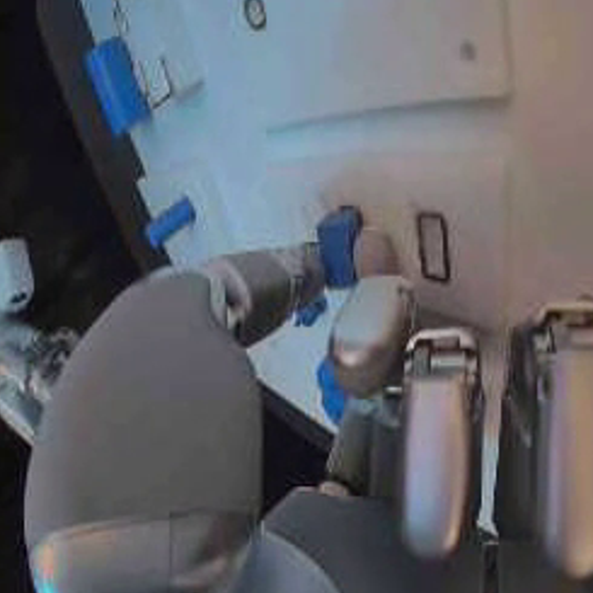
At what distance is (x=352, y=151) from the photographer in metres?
0.12

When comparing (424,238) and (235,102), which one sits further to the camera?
(235,102)

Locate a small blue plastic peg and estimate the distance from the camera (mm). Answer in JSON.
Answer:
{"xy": [342, 248], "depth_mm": 127}

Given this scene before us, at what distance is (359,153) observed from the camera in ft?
0.39

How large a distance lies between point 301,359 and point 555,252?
20.3cm

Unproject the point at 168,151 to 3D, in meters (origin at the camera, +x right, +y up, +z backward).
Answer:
(-0.100, 0.090, -0.235)

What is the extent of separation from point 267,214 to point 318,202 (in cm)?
4.3

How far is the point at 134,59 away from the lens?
19.0 cm

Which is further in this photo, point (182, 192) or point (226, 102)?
point (182, 192)

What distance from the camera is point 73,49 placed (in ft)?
0.98

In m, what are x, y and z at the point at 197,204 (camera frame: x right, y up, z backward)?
(-0.074, 0.055, -0.237)

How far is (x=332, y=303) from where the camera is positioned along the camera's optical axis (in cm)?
19.2

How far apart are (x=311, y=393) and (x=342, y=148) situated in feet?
0.66

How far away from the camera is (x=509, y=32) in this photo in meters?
0.07

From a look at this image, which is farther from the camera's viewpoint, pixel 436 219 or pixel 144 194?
pixel 144 194

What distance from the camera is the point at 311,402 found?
300mm

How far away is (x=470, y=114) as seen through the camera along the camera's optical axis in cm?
8.5

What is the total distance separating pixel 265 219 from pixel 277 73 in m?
0.07
